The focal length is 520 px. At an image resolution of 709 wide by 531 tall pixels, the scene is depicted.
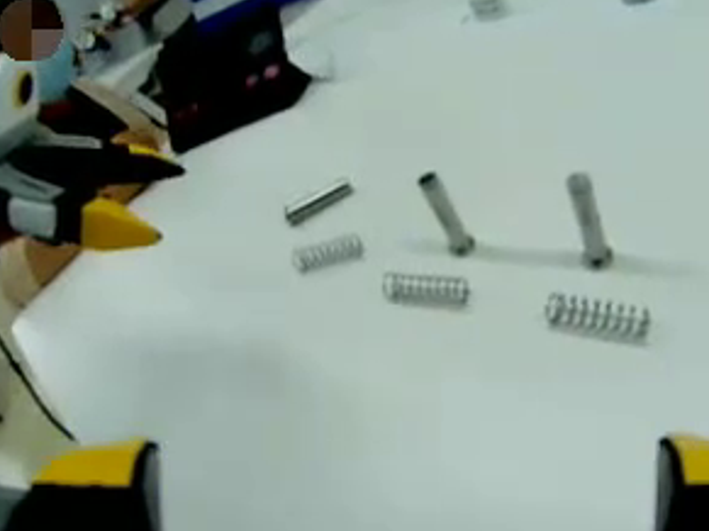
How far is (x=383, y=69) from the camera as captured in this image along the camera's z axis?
55.4 centimetres

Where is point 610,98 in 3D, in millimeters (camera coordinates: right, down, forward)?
(188, -121, 329)

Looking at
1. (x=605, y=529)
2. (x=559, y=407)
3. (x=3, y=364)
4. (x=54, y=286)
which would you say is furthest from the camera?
(x=3, y=364)

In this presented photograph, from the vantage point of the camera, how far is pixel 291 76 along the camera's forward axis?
0.607m

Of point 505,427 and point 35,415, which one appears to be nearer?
point 505,427

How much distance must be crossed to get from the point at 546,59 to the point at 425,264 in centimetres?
23.8

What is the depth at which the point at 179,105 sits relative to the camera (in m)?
0.686

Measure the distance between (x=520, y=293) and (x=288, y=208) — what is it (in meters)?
0.219

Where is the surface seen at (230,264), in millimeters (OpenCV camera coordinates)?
(-106, 0, 430)

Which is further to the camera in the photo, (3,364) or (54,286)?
(3,364)

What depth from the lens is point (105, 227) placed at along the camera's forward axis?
0.266 m

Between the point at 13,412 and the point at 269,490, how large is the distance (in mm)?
2542

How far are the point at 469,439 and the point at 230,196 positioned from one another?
380 millimetres

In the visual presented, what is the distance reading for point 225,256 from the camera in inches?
17.36

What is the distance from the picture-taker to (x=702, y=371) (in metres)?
0.182

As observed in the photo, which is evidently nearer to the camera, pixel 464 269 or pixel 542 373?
pixel 542 373

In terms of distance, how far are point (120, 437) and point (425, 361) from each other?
245 millimetres

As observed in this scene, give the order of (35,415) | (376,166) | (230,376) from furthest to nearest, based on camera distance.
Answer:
(35,415), (376,166), (230,376)

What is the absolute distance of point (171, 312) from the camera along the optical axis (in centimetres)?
42.6

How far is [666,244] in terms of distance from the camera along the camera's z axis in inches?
9.10

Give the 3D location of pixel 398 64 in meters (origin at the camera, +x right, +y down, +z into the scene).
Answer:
(0.047, -0.227, 0.547)

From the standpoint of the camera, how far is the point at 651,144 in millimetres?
279

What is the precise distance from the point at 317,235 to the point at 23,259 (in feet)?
1.701
